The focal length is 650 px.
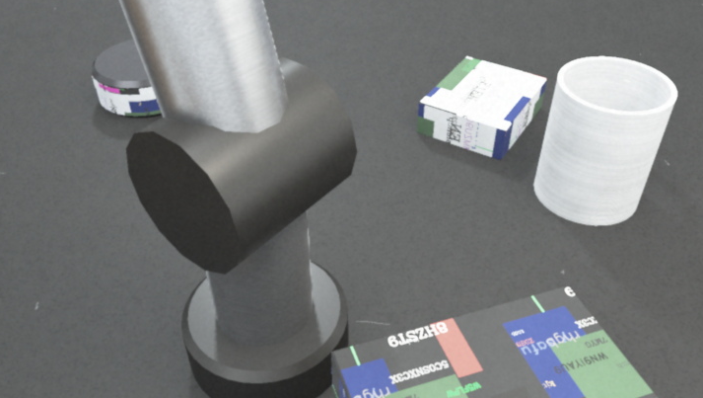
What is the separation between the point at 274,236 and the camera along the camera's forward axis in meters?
0.28

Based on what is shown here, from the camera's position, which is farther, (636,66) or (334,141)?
(636,66)

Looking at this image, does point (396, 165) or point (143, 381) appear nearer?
point (143, 381)

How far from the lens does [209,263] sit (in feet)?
0.88

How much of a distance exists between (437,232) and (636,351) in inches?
5.40

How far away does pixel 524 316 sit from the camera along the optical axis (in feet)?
0.94

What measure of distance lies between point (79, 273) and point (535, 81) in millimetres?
368

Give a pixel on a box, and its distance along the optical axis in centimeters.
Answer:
[481,107], 49.7 centimeters

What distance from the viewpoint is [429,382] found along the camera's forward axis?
261mm

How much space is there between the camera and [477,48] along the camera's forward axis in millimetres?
630

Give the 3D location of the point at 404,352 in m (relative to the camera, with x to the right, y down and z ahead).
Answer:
(0.022, 0.063, 0.272)

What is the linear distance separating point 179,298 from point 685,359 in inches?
11.27

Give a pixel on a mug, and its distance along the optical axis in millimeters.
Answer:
(601, 142), 397 millimeters

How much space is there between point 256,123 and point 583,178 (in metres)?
0.25

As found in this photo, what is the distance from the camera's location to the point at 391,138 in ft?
1.69

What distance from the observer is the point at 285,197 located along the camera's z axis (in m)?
0.26

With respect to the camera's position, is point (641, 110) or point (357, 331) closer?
point (357, 331)

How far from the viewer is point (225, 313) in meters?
0.31

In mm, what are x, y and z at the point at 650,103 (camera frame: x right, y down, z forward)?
(195, -63, 429)
